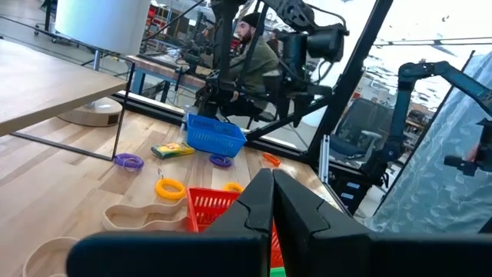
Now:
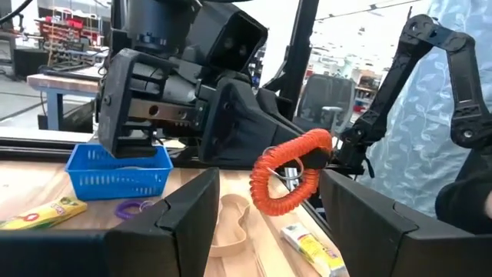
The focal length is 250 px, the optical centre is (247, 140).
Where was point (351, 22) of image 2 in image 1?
[410, 55]
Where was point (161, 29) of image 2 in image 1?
moved
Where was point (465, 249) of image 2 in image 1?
on the gripper
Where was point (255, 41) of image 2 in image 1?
moved
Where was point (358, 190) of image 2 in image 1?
on the gripper
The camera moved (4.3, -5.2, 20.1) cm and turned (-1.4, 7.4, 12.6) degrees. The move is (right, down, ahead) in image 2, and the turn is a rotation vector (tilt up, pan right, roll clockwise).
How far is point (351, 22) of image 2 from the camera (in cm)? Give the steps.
In image 1: (410, 55)
Lens distortion: small
Corrected for the turn = (410, 55) rotated by (1.4, -7.4, -12.6) degrees = (348, 26)
Disparity in y = 26 - 22 = 4 px, too small to triangulate
Depth ≈ 338.1 cm
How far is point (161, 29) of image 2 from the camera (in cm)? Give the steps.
In image 1: it moved, so can't triangulate
Depth ≈ 21.0 cm
